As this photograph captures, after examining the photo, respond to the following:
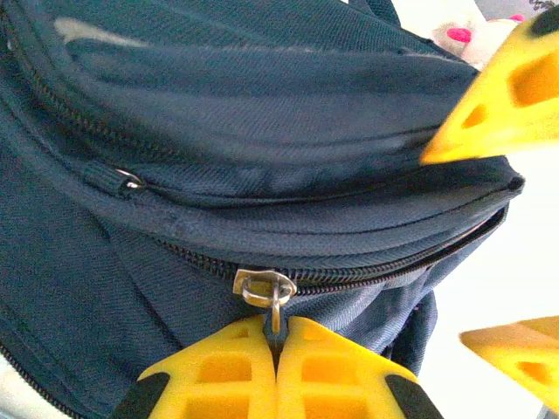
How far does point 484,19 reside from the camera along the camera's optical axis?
0.543 metres

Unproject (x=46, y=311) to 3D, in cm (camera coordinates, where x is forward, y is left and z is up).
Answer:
(10.6, 7.1, -3.1)

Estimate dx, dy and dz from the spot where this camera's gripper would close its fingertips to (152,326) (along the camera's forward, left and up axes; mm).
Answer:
(3, 35, 2)

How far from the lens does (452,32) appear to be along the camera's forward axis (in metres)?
0.439

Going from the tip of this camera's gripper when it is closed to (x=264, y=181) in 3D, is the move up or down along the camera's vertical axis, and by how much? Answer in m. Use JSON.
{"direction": "up", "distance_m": 0.042}

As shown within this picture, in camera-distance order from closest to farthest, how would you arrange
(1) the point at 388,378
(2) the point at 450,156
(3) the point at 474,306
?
(1) the point at 388,378 < (2) the point at 450,156 < (3) the point at 474,306

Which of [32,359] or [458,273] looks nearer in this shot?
[32,359]

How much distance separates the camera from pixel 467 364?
30.2 centimetres

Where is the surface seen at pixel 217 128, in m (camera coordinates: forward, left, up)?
(0.082, 0.014, 0.020)

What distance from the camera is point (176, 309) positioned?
91 millimetres

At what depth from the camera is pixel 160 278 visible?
0.090 metres

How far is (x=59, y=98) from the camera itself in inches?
3.02

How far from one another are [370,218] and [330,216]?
0.036 ft

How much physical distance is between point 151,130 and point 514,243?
43.9 centimetres

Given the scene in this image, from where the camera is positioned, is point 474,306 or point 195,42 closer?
point 195,42

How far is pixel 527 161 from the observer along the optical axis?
45.9cm

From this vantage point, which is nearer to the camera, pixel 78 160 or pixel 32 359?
pixel 78 160

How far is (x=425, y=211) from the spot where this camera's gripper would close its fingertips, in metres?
0.054

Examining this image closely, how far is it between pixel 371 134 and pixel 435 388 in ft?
0.878

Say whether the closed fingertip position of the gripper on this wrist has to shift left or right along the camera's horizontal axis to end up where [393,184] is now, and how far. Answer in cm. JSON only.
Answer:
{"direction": "right", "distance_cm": 3.6}

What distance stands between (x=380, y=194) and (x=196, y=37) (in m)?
0.071

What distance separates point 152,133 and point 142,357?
0.065 m

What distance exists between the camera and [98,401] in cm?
10.5

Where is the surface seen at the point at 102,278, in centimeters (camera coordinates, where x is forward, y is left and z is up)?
(9.9, 5.0, -1.9)

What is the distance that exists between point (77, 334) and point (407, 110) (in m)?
0.123

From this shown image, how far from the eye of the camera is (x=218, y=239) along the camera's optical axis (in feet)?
0.240

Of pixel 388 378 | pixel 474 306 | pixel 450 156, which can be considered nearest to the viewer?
pixel 388 378
